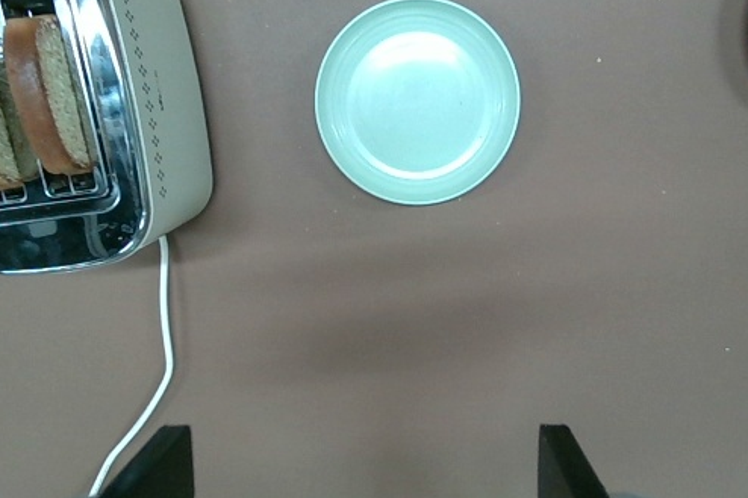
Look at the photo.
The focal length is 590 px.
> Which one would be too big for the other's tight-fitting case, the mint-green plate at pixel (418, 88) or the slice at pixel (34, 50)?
the mint-green plate
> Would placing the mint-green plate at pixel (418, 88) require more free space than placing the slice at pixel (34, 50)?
yes
